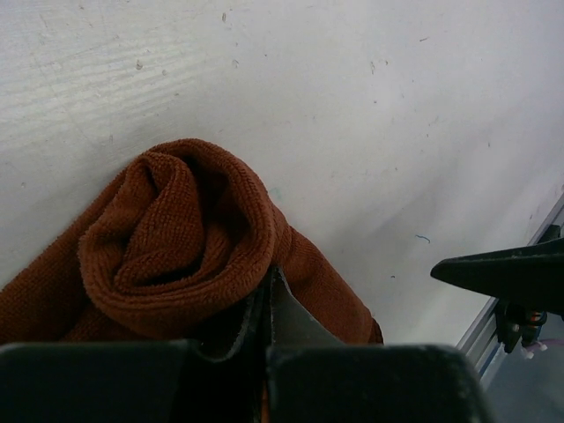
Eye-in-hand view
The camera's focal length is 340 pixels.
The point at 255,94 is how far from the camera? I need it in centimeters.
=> 15.9
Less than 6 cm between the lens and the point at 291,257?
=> No.
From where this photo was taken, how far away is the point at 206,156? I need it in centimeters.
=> 10.8
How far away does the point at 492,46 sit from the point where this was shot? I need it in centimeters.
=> 30.7
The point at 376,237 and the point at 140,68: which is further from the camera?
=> point at 376,237
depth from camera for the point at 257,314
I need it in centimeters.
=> 9.3
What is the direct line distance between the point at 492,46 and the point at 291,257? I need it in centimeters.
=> 29.6
